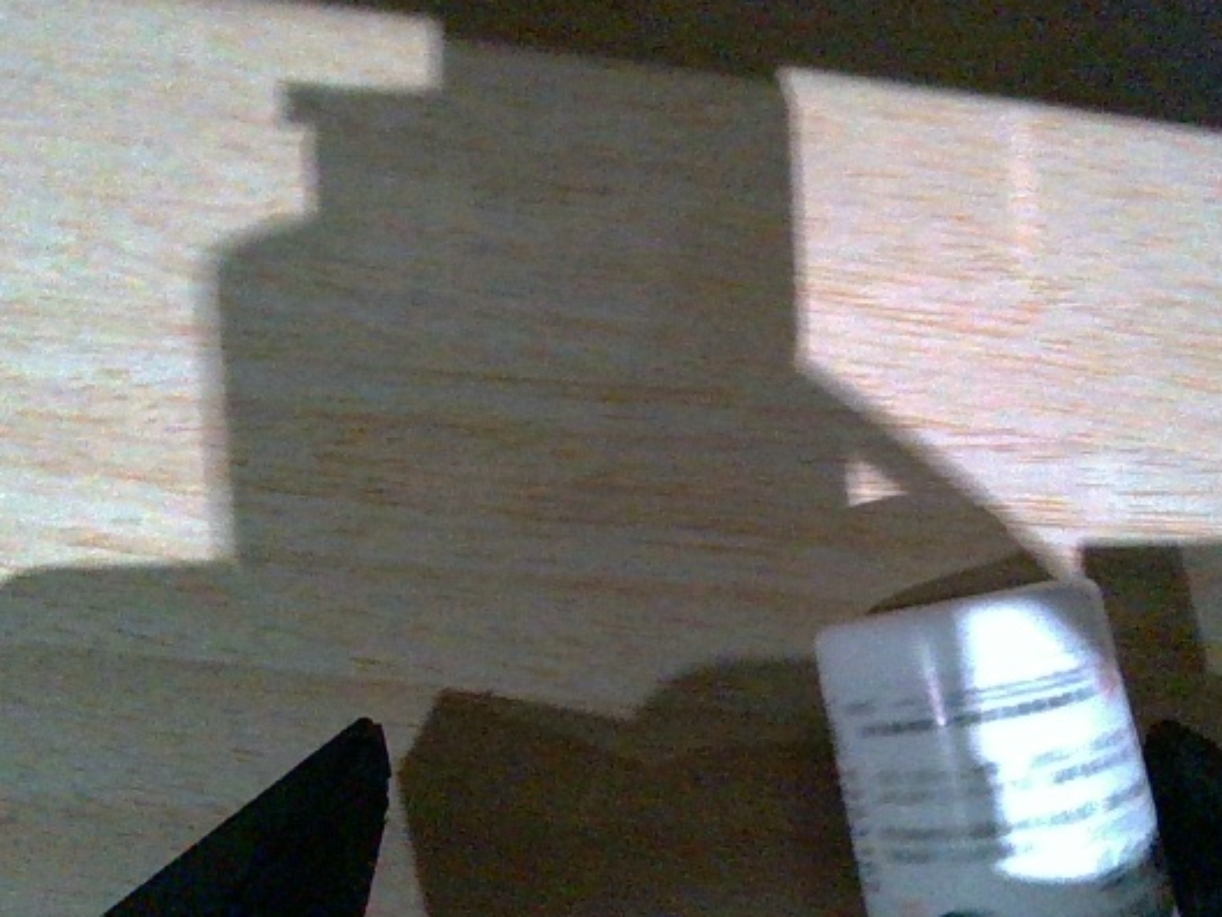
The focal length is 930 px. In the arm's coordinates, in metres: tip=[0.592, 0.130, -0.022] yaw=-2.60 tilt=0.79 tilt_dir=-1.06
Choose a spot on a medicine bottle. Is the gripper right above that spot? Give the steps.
Medicine bottle: pixel (996, 795)
Going straight down, the gripper lands at: (749, 759)
Error right in the image ≈ 0.021 m
Error up in the image ≈ -0.004 m
Image right, in the arm's axes = (cos(yaw), sin(yaw)) = (cos(-2.60), sin(-2.60)) = (-0.857, -0.516)
Image up, in the arm's axes = (-sin(yaw), cos(yaw)) = (0.516, -0.857)
Move = error right × image right + error up × image up = 0.021 × (-0.857, -0.516) + (-0.004) × (0.516, -0.857) = (-0.020, -0.007) m
New position = tip + move = (0.592, 0.130) + (-0.020, -0.007) = (0.572, 0.123) m
Distance to move = √((-0.020)² + (-0.007)²) = 0.021 m
Lined up (within 0.02 m)? 0.021 ≥ 0.02, so no
